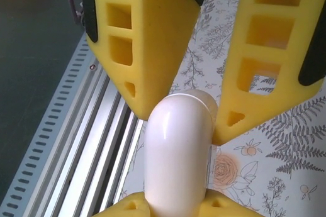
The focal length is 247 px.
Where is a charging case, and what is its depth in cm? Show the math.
Location: (177, 170)
Opposite edges: (143, 167), (206, 175)
Size in pixels = √((206 - 143)² + (175 - 167)²) = 64 px
True size ≈ 2.0 cm
Distance = focal length · true size / size in pixels = 247 · 2.0 / 64 = 7.7 cm
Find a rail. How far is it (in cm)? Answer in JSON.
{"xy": [98, 139], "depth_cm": 34.4}
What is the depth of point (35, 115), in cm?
38.3
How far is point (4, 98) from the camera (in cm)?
41.2
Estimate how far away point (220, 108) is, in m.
0.08
